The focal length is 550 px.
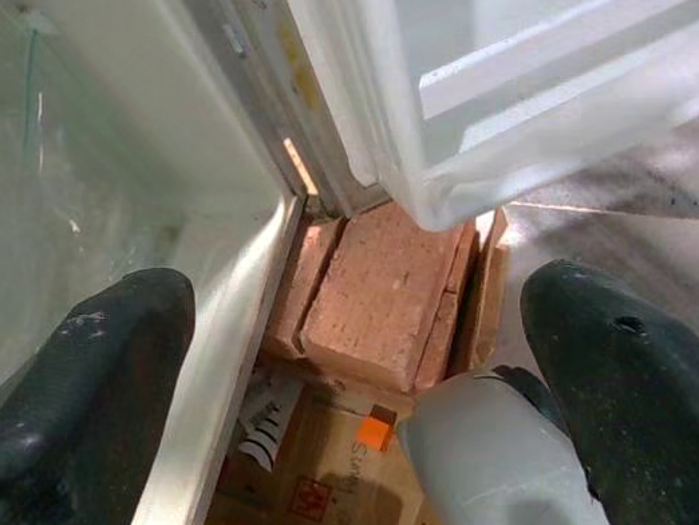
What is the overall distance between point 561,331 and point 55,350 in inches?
2.92

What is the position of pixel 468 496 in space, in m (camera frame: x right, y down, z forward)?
(0.048, 0.095, 0.219)

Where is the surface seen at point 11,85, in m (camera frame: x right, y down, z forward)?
(-0.189, -0.099, 0.296)

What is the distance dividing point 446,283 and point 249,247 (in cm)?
19.2

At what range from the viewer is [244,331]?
40.7 centimetres

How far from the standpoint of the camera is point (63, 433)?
0.184 ft

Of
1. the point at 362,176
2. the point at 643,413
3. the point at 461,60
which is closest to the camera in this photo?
the point at 643,413

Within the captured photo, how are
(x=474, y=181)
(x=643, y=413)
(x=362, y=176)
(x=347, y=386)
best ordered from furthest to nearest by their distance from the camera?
(x=347, y=386) > (x=362, y=176) > (x=474, y=181) > (x=643, y=413)

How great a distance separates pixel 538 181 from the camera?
334mm

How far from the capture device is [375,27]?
213 mm

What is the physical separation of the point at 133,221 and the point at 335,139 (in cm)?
17.4

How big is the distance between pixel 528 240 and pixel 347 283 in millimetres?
323

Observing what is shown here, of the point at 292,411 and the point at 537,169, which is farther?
the point at 292,411

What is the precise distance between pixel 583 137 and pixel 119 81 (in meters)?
0.285

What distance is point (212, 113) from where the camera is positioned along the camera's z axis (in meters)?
0.352

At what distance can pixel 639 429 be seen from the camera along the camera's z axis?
0.070 m

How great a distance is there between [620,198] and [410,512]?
1.502 feet

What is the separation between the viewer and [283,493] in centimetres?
58.5

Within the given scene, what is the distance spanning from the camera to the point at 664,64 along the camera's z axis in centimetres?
29.6

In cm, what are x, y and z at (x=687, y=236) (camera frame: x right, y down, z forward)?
(40.0, -3.1, 65.4)

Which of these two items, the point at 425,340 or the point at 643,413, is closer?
the point at 643,413

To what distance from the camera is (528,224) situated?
0.703 metres

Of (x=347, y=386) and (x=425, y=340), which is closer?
(x=425, y=340)
